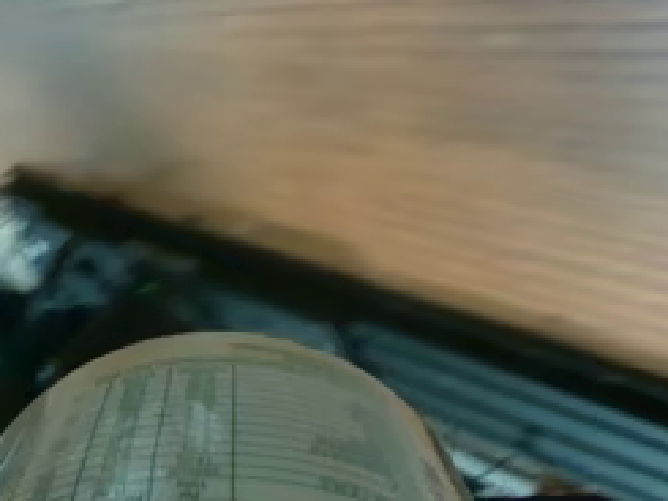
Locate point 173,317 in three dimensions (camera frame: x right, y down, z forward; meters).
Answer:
(-0.074, 0.031, 0.398)

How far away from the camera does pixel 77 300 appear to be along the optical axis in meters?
0.434

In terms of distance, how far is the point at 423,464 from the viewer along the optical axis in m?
0.097

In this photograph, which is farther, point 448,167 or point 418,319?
point 418,319

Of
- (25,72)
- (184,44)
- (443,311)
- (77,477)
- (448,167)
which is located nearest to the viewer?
(77,477)

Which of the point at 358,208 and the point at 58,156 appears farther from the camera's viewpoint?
the point at 58,156

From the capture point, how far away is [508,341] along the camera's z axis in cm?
31.5

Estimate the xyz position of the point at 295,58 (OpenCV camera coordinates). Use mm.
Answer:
(-12, -57, 272)

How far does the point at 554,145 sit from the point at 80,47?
0.194 metres

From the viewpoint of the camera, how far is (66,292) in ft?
1.443

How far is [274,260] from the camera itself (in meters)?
0.382

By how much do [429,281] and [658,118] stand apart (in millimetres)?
126

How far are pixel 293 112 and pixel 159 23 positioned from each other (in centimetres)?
5.5

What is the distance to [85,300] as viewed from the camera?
1.416ft

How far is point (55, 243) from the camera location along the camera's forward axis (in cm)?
44.3

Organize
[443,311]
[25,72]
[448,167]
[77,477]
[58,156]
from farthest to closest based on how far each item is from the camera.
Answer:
[58,156], [25,72], [443,311], [448,167], [77,477]

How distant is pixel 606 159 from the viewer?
0.232 m

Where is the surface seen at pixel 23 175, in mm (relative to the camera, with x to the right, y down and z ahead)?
(-176, -43, 490)

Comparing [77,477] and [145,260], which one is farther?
[145,260]

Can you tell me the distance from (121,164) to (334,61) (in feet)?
0.562

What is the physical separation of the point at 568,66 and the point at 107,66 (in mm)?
191

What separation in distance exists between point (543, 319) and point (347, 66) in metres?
0.108

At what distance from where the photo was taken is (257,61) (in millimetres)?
284
